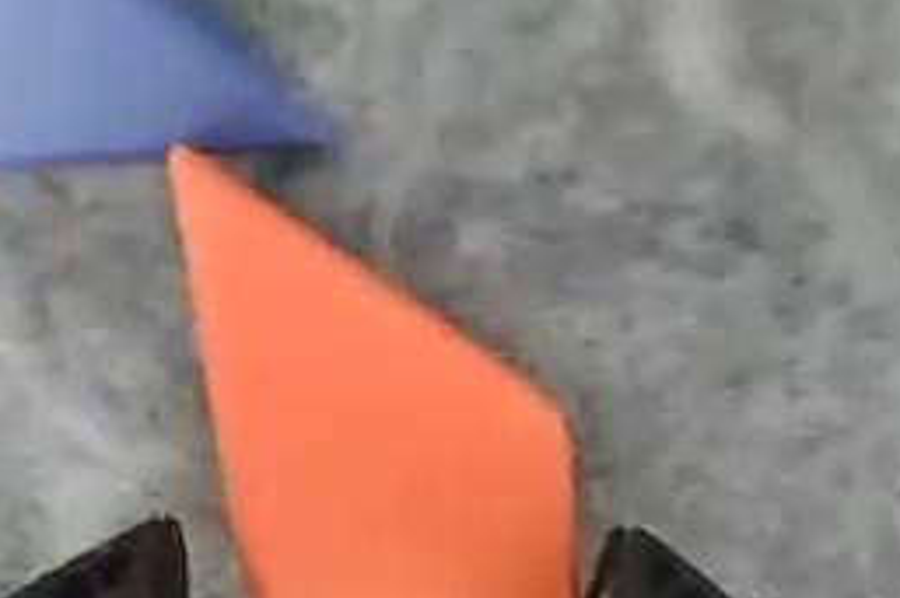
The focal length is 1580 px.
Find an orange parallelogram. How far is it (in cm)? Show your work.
Position in the image: (390, 484)
Endpoints: (242, 555), (577, 496)
Size in pixels = √((577 − 242)² + (555 − 496)²) = 340 px
Actual size ≈ 2.6 cm
Distance = focal length × actual size / size in pixels = 1580 × 2.6 / 340 = 12.1 cm
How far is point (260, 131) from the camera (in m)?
0.11
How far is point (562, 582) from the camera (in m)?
0.12
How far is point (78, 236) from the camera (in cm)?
12.1
